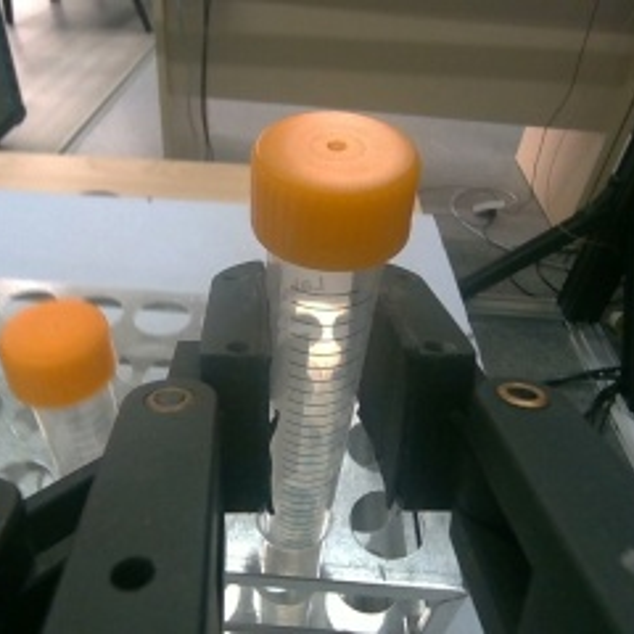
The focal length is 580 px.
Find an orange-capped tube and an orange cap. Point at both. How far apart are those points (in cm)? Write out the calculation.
Orange-capped tube: at (56, 339), depth ≈ 10.7 cm
Orange cap: at (336, 162), depth ≈ 6.9 cm
Offset across the image ≈ 5.3 cm
Depth offset = 10.7 - 6.9 = 3.8 cm
Straight-line distance = √(offset across the image² + depth offset²) = √(5.3² + 3.8²) = 6.5 cm
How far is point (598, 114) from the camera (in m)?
1.365
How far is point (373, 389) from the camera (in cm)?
9.3
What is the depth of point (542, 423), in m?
0.069
